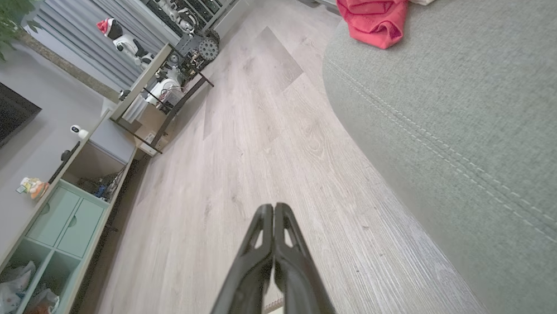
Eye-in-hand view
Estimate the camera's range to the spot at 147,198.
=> The camera sees the spot at 147,198 at a depth of 1.93 m.
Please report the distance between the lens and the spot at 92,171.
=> The depth of the spot at 92,171 is 2.21 m.
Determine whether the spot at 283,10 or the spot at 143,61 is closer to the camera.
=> Comparing the spot at 283,10 with the spot at 143,61, the nearer to the camera is the spot at 283,10.
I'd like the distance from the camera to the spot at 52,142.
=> Relative to the camera, the spot at 52,142 sits at a depth of 2.23 m.
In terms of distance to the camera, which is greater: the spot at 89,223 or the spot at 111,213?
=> Of the pair the spot at 89,223 and the spot at 111,213, the one farther out is the spot at 111,213.
